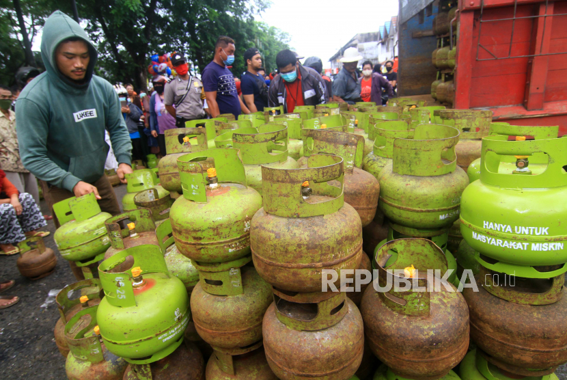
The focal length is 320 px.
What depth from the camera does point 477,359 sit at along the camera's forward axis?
2.03 m

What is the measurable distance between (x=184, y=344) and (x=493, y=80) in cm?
468

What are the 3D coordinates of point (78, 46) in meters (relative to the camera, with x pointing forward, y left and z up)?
(2.77, 1.76, 1.23)

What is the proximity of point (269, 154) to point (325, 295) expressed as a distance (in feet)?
3.93

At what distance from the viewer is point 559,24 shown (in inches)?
154

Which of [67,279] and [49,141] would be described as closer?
[49,141]

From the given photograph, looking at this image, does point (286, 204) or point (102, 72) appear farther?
point (102, 72)

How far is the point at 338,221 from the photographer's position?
1.45 metres

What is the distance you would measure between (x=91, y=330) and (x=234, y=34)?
16.3 metres

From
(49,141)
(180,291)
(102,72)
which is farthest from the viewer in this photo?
(102,72)

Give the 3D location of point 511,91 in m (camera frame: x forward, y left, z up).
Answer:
(4.20, -2.97, 1.29)

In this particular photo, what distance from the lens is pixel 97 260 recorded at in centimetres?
285

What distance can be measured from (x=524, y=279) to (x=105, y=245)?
3.08m

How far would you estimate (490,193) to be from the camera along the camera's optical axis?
1.60 m

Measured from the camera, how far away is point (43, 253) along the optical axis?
13.9 ft

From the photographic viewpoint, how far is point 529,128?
7.18 ft

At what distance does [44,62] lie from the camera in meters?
2.84

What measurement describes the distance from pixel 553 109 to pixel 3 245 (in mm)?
7720

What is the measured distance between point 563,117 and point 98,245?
547 cm

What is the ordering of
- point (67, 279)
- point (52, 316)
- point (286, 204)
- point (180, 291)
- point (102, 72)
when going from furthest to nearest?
point (102, 72), point (67, 279), point (52, 316), point (180, 291), point (286, 204)

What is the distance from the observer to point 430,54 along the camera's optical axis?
22.4 feet

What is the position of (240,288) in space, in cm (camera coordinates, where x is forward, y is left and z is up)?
(189, 25, -58)

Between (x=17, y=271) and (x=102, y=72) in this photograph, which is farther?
(x=102, y=72)
